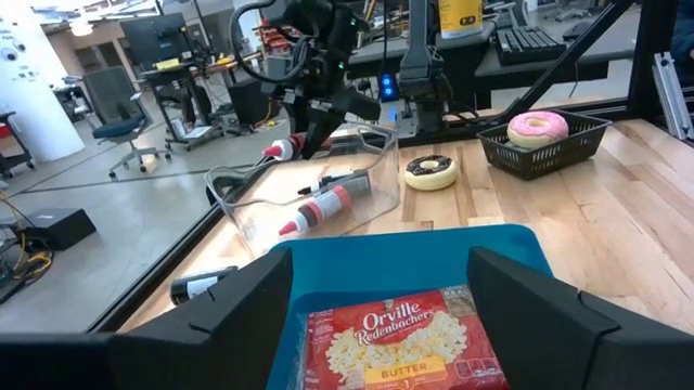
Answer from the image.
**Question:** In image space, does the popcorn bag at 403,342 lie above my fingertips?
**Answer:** no

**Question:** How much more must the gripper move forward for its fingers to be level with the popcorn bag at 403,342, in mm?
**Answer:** 135

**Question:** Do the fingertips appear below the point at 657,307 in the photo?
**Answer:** no

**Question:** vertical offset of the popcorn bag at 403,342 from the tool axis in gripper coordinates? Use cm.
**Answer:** down: 15.6

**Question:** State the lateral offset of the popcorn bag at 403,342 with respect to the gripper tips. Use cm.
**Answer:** right: 3.4

